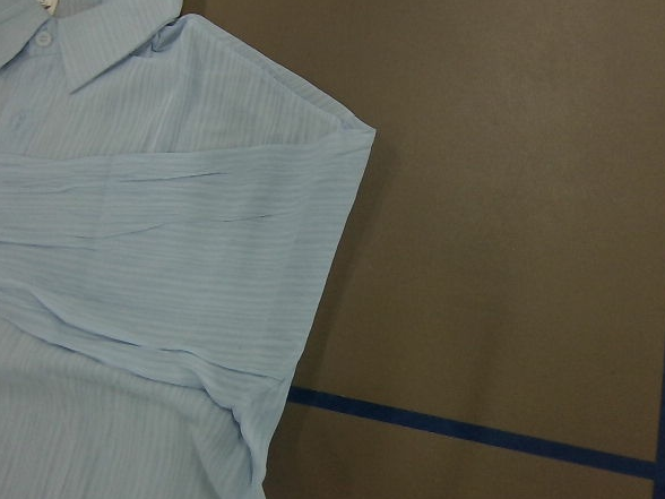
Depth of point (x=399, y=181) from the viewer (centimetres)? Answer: roughly 35.3 cm
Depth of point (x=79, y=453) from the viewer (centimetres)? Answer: roughly 33.3 cm
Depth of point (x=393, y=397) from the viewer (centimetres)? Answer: roughly 32.5 cm
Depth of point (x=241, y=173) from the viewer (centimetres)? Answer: roughly 36.2 cm
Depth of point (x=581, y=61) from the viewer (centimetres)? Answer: roughly 35.9 cm
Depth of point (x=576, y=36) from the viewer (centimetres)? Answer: roughly 36.4 cm
